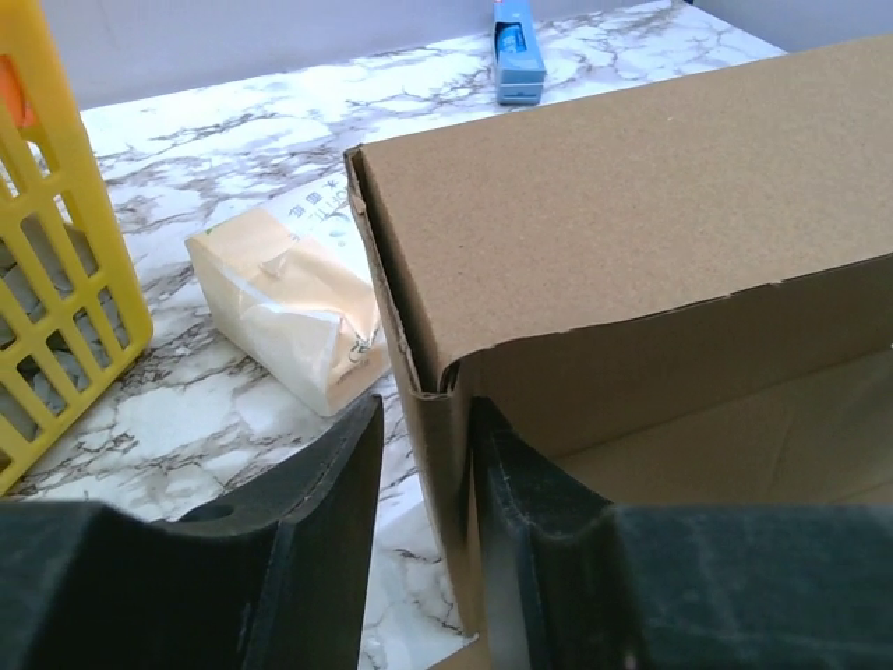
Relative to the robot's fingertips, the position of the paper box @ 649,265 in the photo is higher.
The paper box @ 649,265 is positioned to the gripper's right.
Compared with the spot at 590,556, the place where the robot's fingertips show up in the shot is higher.
